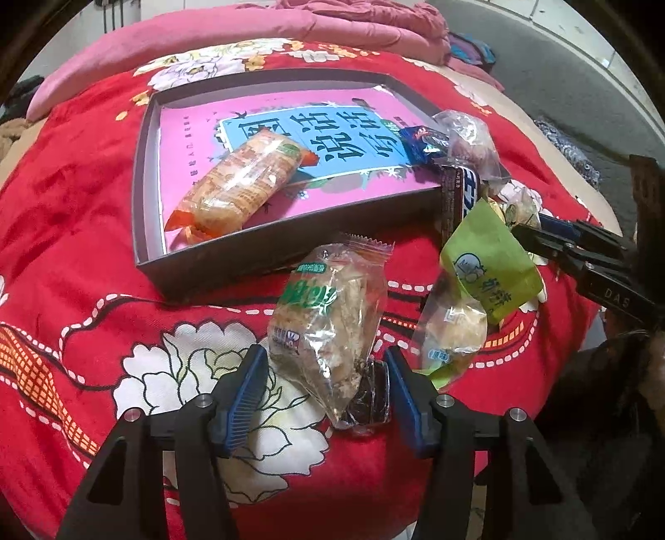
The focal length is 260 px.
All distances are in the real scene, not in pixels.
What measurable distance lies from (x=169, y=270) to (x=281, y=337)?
0.06 m

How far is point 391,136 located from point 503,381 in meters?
0.23

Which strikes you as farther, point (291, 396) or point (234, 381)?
point (291, 396)

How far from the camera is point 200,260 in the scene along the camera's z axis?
0.334 ft

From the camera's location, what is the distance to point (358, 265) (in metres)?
0.10

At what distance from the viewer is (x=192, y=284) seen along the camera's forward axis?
112mm

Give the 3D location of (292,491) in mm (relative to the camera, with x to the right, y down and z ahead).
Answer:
(-15, 89, 84)

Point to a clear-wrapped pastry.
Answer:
[328,324]

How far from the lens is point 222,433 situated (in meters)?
0.06

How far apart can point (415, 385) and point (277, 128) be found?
21.8 centimetres

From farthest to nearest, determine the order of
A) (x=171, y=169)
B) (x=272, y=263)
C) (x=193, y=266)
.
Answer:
(x=171, y=169)
(x=272, y=263)
(x=193, y=266)

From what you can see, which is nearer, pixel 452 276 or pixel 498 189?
pixel 452 276

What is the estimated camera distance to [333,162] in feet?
0.59

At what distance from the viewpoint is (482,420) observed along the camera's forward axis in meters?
0.06

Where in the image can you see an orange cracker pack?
[245, 182]

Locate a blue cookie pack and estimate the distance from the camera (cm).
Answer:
(424, 143), 18.6 cm

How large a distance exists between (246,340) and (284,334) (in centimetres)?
2.9

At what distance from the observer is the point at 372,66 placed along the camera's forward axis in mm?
308

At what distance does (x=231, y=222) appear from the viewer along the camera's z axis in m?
0.12

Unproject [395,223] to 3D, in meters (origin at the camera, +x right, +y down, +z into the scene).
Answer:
(0.042, -0.039, 0.154)

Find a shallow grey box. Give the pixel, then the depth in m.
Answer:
[216, 257], 0.106 m
